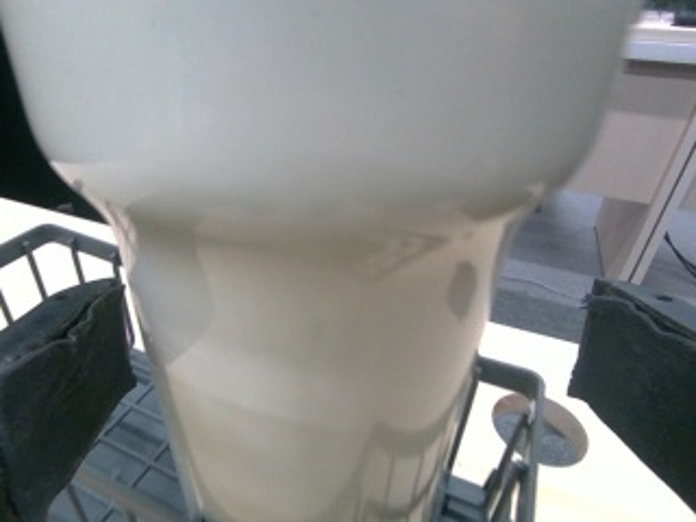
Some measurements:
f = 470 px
Of pixel (590, 181) and the tumbler located at (325, 359), the camera is closer to the tumbler located at (325, 359).
Pixel (505, 270) has a depth from the camera of 64 inches.
From where the picture was taken, pixel (253, 222) is about 2 inches away.
Measured in 3D, the distance from pixel (505, 270) to the tumbler located at (325, 359) is 65 inches.
Seen from the camera, pixel (681, 242) lies at a depth of 72 inches.
